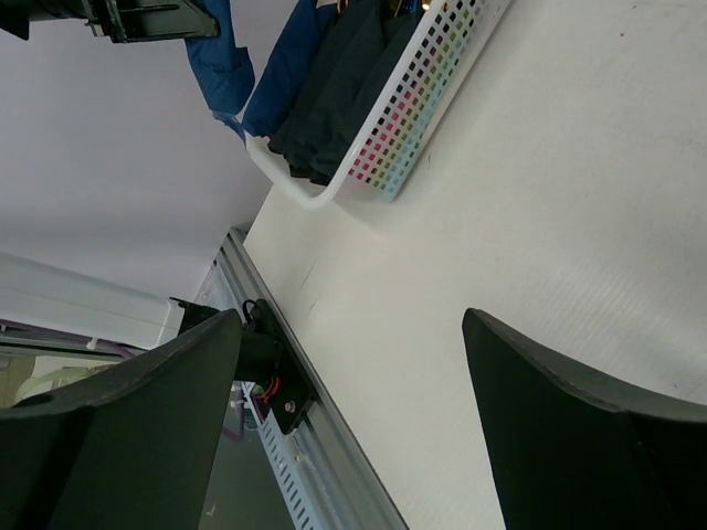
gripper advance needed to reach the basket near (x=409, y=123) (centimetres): 28.4
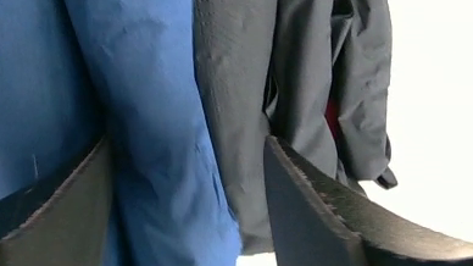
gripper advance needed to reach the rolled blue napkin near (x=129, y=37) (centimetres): 0.9
